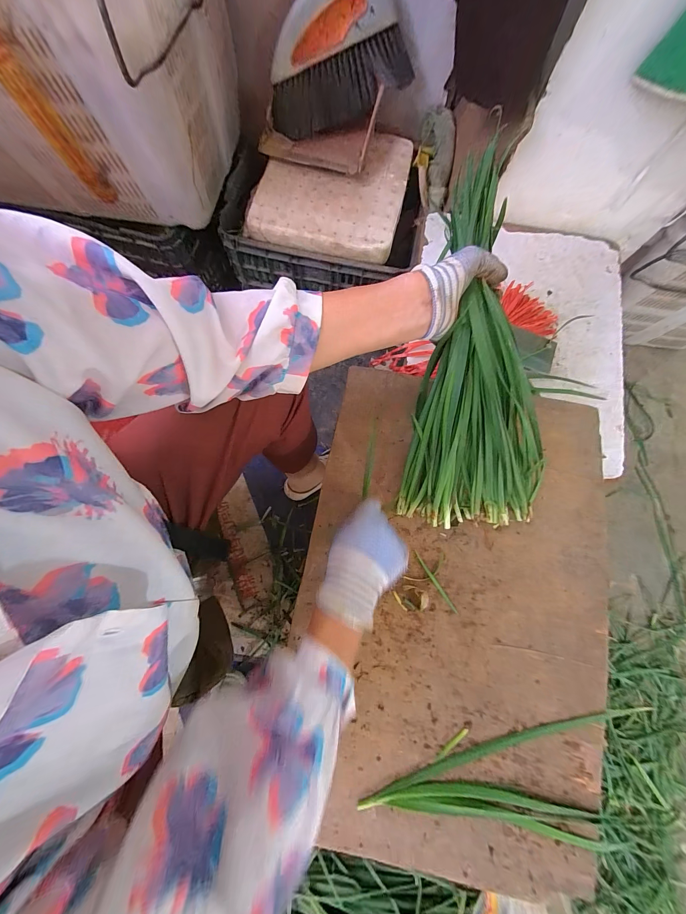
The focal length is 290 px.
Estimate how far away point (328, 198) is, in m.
0.643
